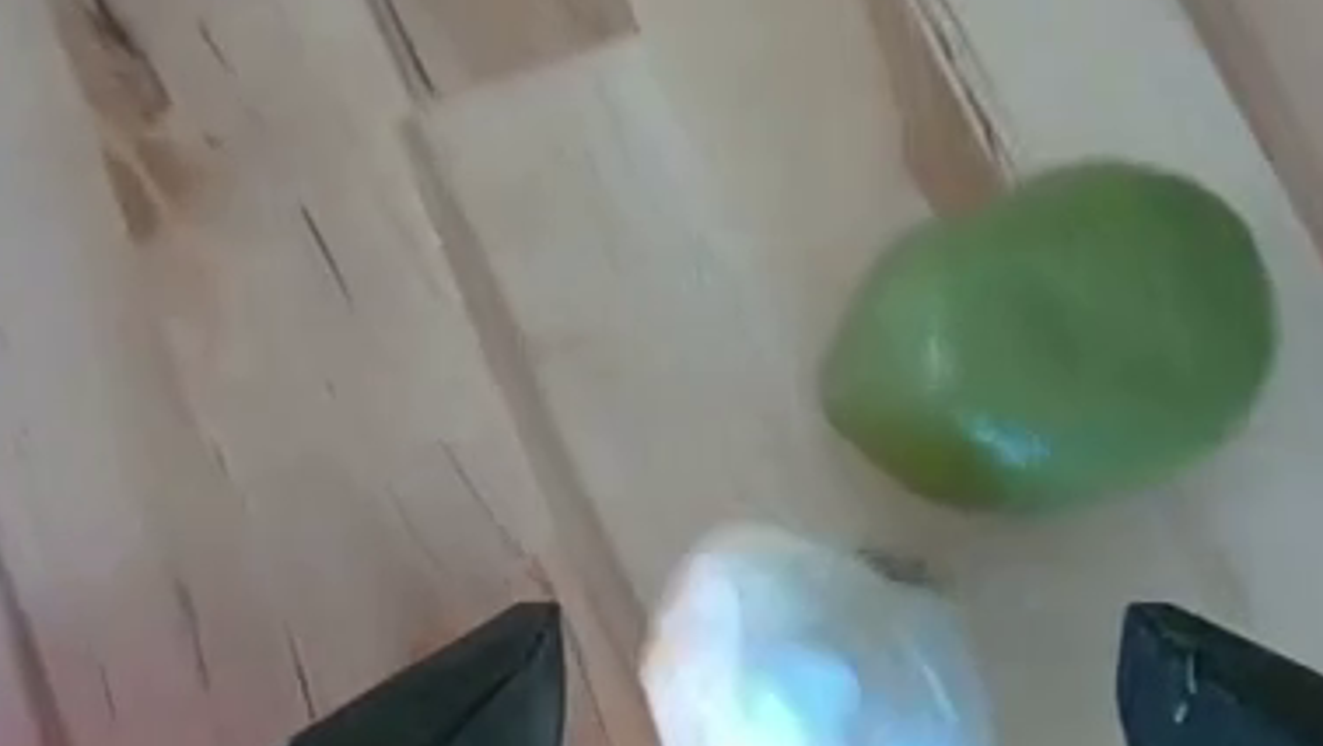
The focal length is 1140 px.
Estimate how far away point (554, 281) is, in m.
0.18
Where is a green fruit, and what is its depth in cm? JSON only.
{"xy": [1051, 351], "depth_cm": 13.6}
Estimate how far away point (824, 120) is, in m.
0.18
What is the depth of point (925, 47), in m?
0.19
